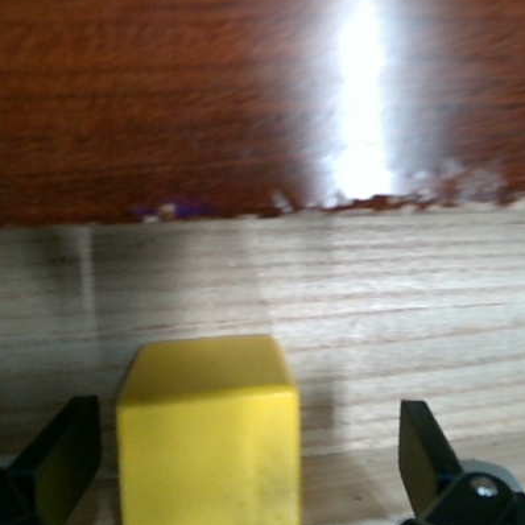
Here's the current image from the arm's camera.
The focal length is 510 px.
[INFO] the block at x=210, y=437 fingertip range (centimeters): 3.2
